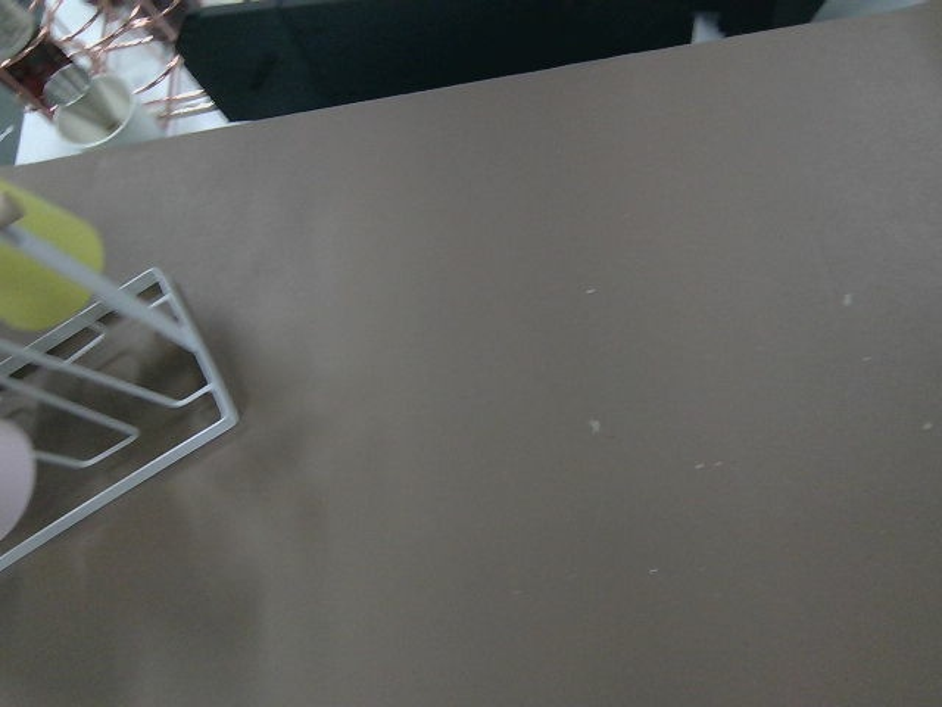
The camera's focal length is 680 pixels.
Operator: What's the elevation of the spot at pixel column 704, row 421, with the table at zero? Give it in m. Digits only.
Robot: 0.000
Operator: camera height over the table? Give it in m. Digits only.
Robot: 0.397
